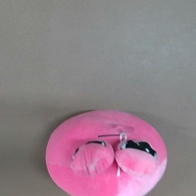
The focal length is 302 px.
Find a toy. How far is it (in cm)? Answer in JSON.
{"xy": [106, 161], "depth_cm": 36.5}
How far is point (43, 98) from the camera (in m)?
0.53
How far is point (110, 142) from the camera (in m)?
0.40
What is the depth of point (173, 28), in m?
0.50
